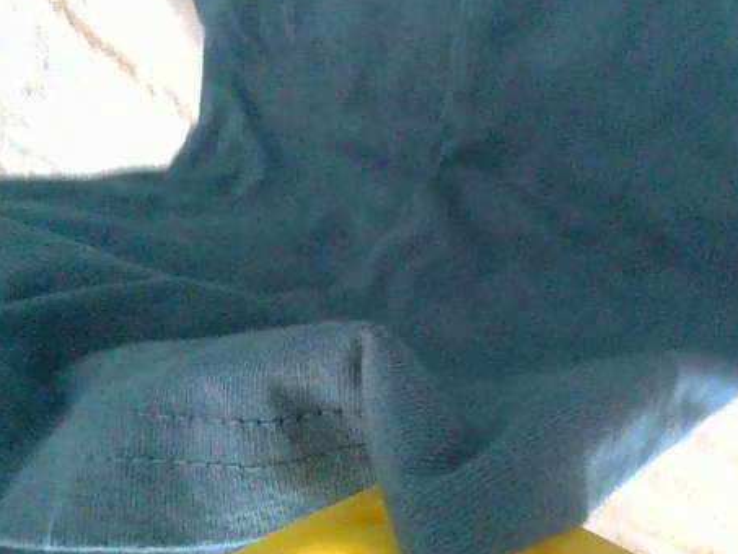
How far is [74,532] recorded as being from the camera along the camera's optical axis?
0.119 metres

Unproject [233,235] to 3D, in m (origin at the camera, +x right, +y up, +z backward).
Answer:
(-0.046, 0.014, -0.225)

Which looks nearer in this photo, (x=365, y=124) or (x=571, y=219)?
(x=571, y=219)

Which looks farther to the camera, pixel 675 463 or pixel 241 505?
pixel 675 463

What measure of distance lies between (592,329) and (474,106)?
0.071 metres

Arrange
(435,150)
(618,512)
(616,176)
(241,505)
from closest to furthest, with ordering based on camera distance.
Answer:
(241,505), (616,176), (435,150), (618,512)

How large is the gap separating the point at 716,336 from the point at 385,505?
0.391 ft

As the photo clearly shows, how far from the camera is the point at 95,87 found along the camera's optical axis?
0.316 meters

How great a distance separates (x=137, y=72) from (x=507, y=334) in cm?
20.7

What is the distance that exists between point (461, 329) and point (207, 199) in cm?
11.1

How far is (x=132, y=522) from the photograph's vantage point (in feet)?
0.388

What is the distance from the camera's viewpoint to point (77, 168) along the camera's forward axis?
36.7 cm

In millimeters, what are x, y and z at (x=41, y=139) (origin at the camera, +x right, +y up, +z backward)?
(-188, 80, -379)

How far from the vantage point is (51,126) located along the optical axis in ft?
1.190

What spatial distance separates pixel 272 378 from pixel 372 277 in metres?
0.096

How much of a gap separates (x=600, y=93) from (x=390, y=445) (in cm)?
11.6

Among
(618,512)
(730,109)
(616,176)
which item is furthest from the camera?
(618,512)

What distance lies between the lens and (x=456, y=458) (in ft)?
0.267

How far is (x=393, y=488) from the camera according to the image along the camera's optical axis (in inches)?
3.08

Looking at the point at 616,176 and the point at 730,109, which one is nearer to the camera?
the point at 730,109

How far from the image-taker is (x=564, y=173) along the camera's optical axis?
17.5 cm

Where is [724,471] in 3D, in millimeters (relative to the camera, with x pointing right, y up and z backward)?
(111, -61, -191)

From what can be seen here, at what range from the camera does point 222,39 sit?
23.5 centimetres
